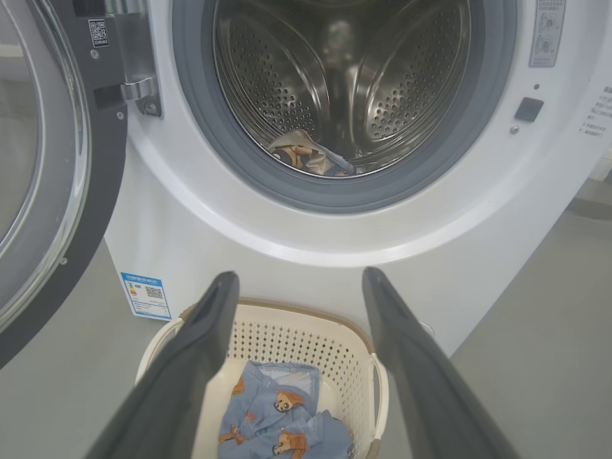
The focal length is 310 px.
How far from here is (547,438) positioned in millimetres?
481

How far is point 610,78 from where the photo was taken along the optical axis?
0.849ft

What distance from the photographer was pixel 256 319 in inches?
18.89

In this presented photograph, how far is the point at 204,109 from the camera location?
0.33 metres

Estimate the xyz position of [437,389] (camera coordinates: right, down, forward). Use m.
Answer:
(0.026, 0.032, 0.061)

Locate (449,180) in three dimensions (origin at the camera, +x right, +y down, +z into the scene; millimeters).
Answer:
(166, -56, 355)

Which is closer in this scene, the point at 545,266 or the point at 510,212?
the point at 510,212

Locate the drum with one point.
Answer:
[341, 82]

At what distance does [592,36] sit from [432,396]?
0.35m

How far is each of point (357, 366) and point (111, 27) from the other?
0.48 m

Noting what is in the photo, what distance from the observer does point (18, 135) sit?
0.640ft

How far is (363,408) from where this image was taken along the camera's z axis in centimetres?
40.7

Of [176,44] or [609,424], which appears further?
[609,424]

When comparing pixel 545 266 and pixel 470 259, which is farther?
pixel 545 266

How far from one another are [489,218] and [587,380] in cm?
49.7

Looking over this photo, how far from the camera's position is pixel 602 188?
121.6 cm

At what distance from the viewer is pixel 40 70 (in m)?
0.18

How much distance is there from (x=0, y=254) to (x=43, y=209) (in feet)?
0.14
